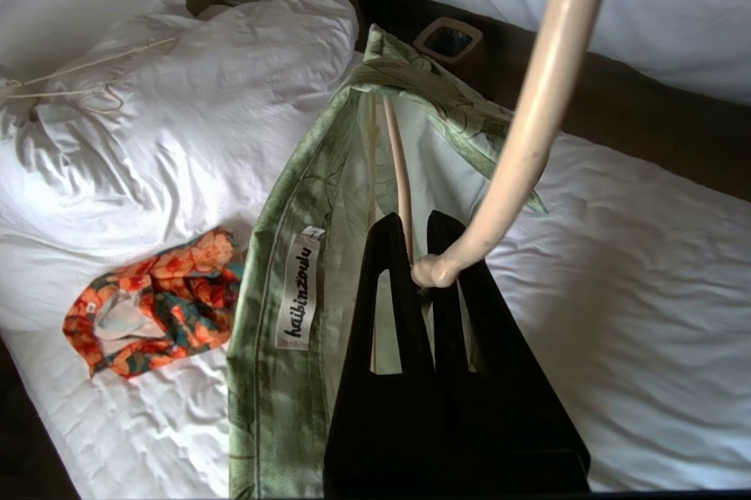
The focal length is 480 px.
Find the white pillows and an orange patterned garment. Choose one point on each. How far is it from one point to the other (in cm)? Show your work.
White pillows: at (122, 126), depth ~ 93.9 cm
Orange patterned garment: at (152, 311), depth ~ 95.0 cm
Offset across the image ~ 37.0 cm
Depth offset = 95.0 - 93.9 = 1.1 cm
Straight-line distance = sqrt(offset across the image**2 + depth offset**2) = sqrt(37.0**2 + 1.1**2) = 37.0 cm
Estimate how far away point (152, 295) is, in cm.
96.4
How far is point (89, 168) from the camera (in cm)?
90.7
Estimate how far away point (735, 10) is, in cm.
102.5
